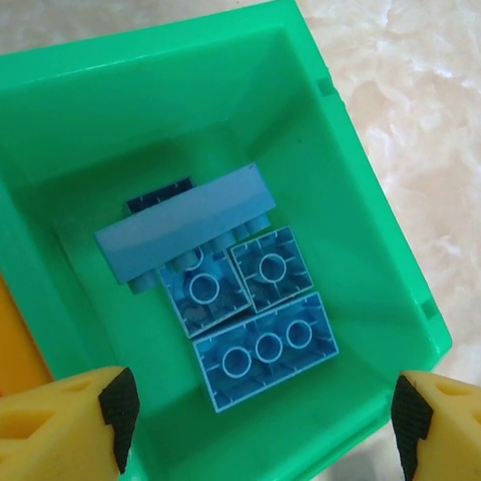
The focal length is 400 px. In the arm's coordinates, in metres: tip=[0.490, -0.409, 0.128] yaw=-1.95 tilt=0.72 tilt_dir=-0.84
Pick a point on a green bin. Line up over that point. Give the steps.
Green bin: pixel (147, 110)
Going straight down, the gripper lands at: (196, 355)
Gap right in the image ~ -0.026 m
Gap up in the image ~ 0.096 m
Image right, in the arm's axes = (cos(yaw), sin(yaw)) = (cos(-1.95), sin(-1.95)) = (-0.370, -0.929)
Image up, in the arm's axes = (-sin(yaw), cos(yaw)) = (0.929, -0.370)
Move = gap right * image right + gap up * image up = -0.026 * (-0.370, -0.929) + 0.096 * (0.929, -0.370) = (0.099, -0.011) m
Goal = tip + move = (0.490, -0.409) + (0.099, -0.011) = (0.589, -0.420) m
Length of the move = sqrt(0.099**2 + (-0.011)**2) = 0.100 m
Lined up already (within 0.02 m)? 0.100 >= 0.02, so no
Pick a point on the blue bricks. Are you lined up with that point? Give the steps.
Blue bricks: pixel (266, 350)
Going straight down, the gripper lands at: (196, 355)
Gap right in the image ~ 0.032 m
Gap up in the image ~ 0.001 m
Image right, in the arm's axes = (cos(yaw), sin(yaw)) = (cos(-1.95), sin(-1.95)) = (-0.370, -0.929)
Image up, in the arm's axes = (-sin(yaw), cos(yaw)) = (0.929, -0.370)
Move = gap right * image right + gap up * image up = 0.032 * (-0.370, -0.929) + 0.001 * (0.929, -0.370) = (-0.011, -0.030) m
Goal = tip + move = (0.490, -0.409) + (-0.011, -0.030) = (0.479, -0.439) m
Length of the move = sqrt((-0.011)**2 + (-0.030)**2) = 0.032 m
Lined up (within 0.02 m)? 0.032 >= 0.02, so no
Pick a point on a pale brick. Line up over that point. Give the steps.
Pale brick: pixel (186, 223)
Going straight down, the gripper lands at: (196, 355)
Gap right in the image ~ -0.013 m
Gap up in the image ~ 0.048 m
Image right, in the arm's axes = (cos(yaw), sin(yaw)) = (cos(-1.95), sin(-1.95)) = (-0.370, -0.929)
Image up, in the arm's axes = (-sin(yaw), cos(yaw)) = (0.929, -0.370)
Move = gap right * image right + gap up * image up = -0.013 * (-0.370, -0.929) + 0.048 * (0.929, -0.370) = (0.049, -0.006) m
Goal = tip + move = (0.490, -0.409) + (0.049, -0.006) = (0.539, -0.415) m
Length of the move = sqrt(0.049**2 + (-0.006)**2) = 0.049 m
Lined up already (within 0.02 m)? 0.049 >= 0.02, so no
